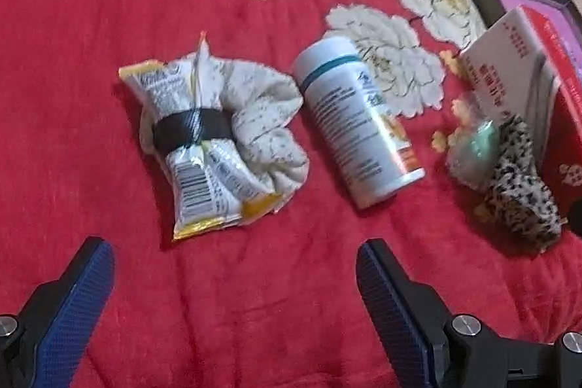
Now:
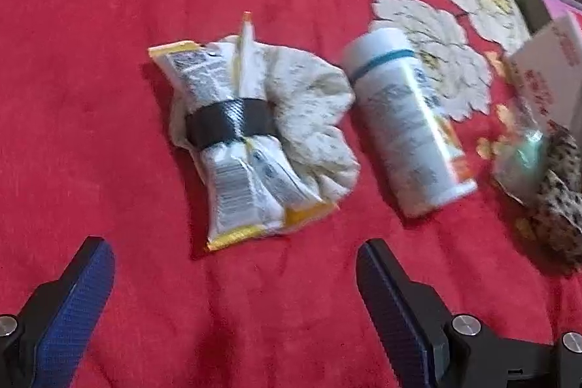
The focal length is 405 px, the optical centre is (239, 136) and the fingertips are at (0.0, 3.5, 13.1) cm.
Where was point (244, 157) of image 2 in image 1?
[202, 158]
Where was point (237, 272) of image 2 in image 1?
[202, 260]
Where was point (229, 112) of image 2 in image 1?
[188, 120]
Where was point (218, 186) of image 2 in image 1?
[179, 185]
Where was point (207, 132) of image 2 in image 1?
[170, 139]
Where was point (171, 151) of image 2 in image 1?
[141, 158]
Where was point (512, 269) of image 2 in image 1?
[471, 253]
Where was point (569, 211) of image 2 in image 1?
[522, 192]
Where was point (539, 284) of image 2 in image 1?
[500, 265]
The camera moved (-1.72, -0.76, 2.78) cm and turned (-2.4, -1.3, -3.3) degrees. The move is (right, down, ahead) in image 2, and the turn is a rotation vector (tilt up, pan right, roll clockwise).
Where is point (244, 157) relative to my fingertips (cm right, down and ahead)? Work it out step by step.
Match in image 1: (202, 158)
Lens distortion: small
Corrected for the turn = (202, 158) rotated by (2.4, 1.3, 3.3) degrees = (211, 139)
Disparity in x = 211 - 244 = -33 px
Pixels from centre = 211 - 239 = -28 px
Depth = (focal length · move right - pixels from centre · move ahead) / disparity = (405 · (-1.72) - (-28) · 2.78) / (-33) = (-696.6 - (-77.84)) / (-33) = -618.76 / (-33) = 18.8 cm
Right of the camera = (x - centre x) · depth / focal length = (244 - 239) · 18.8 / 405 = 0.2 cm
Down from the camera = (y - centre y) · depth / focal length = (157 - 136) · 18.8 / 405 = 1.0 cm
From the fingertips = (right, down, depth) - fingertips = (0.2, 1.0, 18.8) - (0.0, 3.5, 13.1) = (0.2, -2.5, 5.7) cm
If I closed now, would that point be between the fingertips? no
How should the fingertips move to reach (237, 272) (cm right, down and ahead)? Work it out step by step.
Match in image 1: (202, 260)
Lens distortion: small
Corrected for the turn = (202, 260) rotated by (2.4, 1.3, 3.3) degrees = (205, 239)
Disparity in y = 239 - 272 = -33 px
Pixels from centre = 239 - 136 = 103 px
Depth = (focal length · move down - pixels from centre · move ahead) / disparity = (405 · (-0.76) - 103 · 2.78) / (-33) = (-307.8 - 286.34) / (-33) = -594.14 / (-33) = 18.0 cm
Right of the camera ≈ -0.1 cm
Down from the camera ≈ 6.3 cm
From the fingertips = (right, down, depth) - fingertips = (-0.1, 6.3, 18.0) - (0.0, 3.5, 13.1) = (-0.1, 2.8, 4.9) cm
If I closed now, would that point be between the fingertips? no
